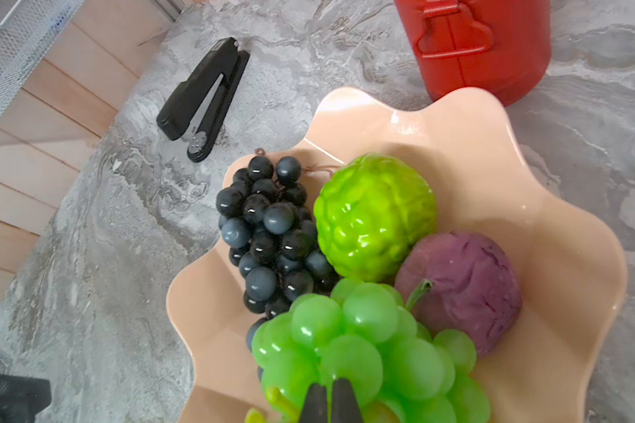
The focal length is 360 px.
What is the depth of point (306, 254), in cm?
21.7
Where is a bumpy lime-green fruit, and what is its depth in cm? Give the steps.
Location: (374, 209)
Edges: (329, 262), (414, 170)
Size in the image = √((414 − 329)² + (262 − 170)²) = 125 px
Actual size ≈ 6.8 cm
Depth = focal length × actual size / size in the image = 360 × 6.8 / 125 = 19.6 cm
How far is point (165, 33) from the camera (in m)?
0.69
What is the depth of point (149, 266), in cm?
38.9
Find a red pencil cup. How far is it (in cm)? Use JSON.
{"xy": [474, 9], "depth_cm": 19.5}
